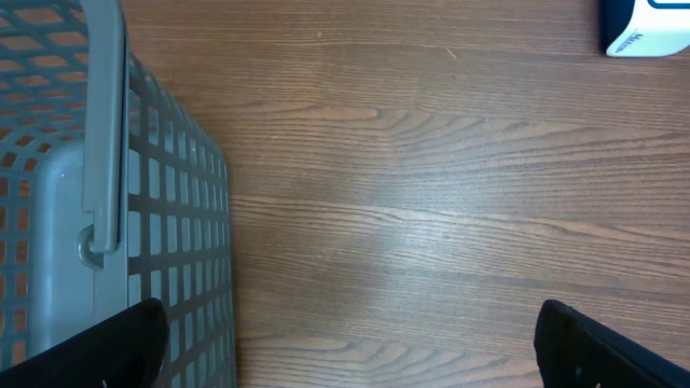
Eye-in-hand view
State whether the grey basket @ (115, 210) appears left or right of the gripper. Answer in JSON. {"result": "left"}
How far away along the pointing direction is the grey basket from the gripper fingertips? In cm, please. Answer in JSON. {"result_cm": 7.4}
